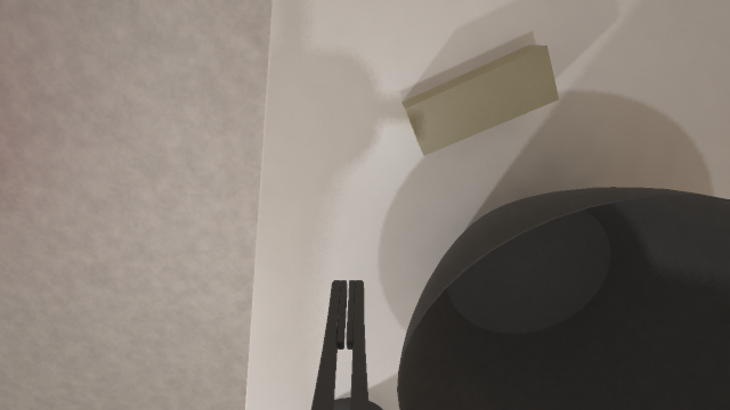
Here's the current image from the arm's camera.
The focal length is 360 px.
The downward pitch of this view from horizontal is 66°.
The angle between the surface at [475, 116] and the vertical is 90°.
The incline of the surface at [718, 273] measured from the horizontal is 65°.
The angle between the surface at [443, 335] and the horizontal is 62°.
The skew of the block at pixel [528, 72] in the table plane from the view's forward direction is 65°.
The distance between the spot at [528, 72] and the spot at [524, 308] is 223 mm.
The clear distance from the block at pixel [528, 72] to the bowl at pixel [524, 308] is 54 mm.
